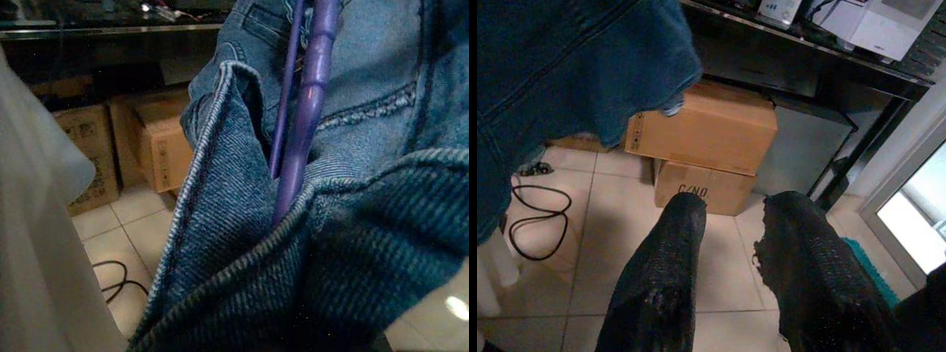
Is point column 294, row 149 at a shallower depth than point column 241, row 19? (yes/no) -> yes
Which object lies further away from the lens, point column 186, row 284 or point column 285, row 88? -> Point column 285, row 88 is the farther one.
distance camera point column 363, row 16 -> Somewhere near 5.0 inches.
